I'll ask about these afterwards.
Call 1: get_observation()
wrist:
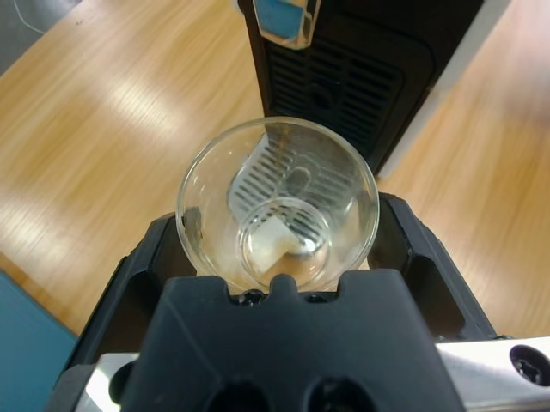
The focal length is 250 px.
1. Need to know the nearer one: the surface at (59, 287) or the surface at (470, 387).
Pretty sure it's the surface at (470, 387).
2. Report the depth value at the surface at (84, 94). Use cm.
About 25.0 cm from the camera.
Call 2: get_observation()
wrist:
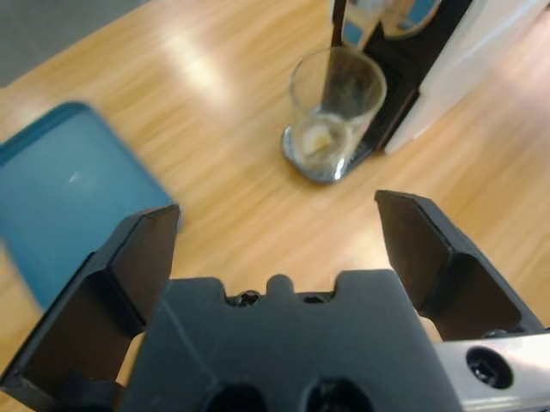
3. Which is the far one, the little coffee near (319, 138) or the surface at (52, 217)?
The surface at (52, 217) is the more distant one.
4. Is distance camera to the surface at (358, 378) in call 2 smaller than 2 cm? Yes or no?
no
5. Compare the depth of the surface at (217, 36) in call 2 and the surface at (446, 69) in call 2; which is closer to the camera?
The surface at (446, 69) in call 2 is closer to the camera.
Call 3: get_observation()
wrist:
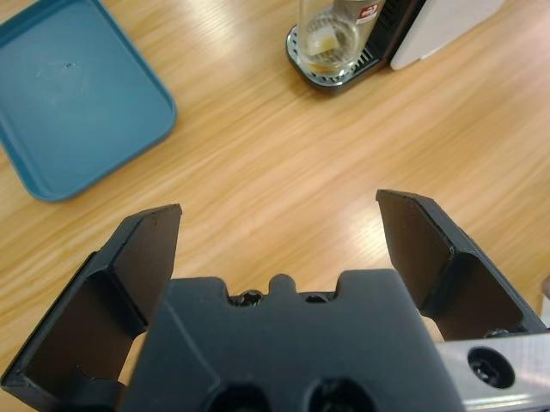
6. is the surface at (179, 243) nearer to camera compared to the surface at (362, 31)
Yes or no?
no
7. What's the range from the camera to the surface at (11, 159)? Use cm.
Somewhere near 25.0 cm.
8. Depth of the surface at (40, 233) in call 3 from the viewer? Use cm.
Close to 24.7 cm.
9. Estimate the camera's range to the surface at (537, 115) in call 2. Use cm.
Estimated at 31.0 cm.
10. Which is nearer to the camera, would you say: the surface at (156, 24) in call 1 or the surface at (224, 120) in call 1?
The surface at (224, 120) in call 1 is nearer.
